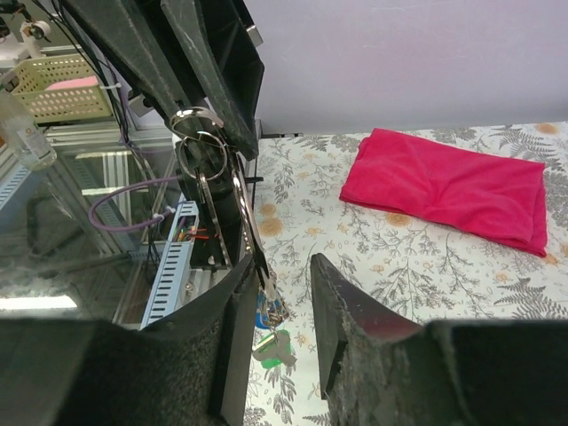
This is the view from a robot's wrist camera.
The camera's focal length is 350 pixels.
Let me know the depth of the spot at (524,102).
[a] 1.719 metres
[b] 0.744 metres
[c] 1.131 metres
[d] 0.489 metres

b

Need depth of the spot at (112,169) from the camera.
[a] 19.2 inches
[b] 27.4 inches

b

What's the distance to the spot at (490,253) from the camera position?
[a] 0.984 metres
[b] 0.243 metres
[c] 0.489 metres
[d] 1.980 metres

c

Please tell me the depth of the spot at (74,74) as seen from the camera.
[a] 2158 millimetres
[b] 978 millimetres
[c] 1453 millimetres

b

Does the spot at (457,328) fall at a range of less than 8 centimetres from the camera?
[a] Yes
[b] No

a

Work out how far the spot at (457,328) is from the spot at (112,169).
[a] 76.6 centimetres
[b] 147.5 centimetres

a

